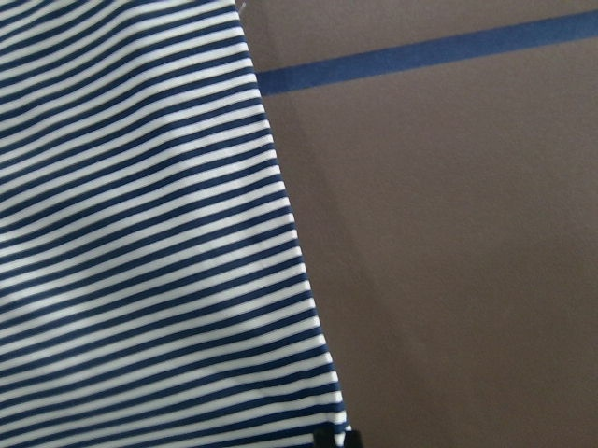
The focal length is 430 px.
<question>is the surface at (190,392) closer than 11 centimeters to the camera
Reply YES or NO.</question>
<answer>NO</answer>
<question>is the surface at (434,138) closer than 7 centimeters to the camera
Reply YES or NO.</question>
<answer>NO</answer>
<question>is the surface at (264,325) closer than 32 centimeters to the camera
Reply YES or NO.</question>
<answer>YES</answer>
<question>is the surface at (239,411) closer than 30 centimeters to the camera
Reply YES or NO.</question>
<answer>YES</answer>
